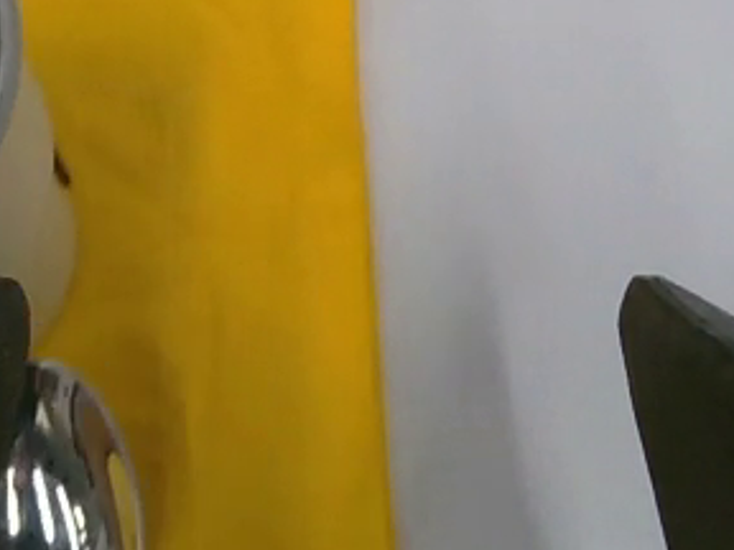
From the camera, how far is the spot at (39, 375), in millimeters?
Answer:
170 mm.
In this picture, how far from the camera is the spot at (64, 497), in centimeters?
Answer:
16.3 cm.
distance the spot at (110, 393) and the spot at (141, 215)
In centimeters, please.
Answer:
3.7 cm.
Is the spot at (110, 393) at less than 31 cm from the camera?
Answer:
Yep.
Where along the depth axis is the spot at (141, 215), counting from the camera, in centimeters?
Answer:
20.7 cm.
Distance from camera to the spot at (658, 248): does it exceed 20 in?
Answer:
Nope.
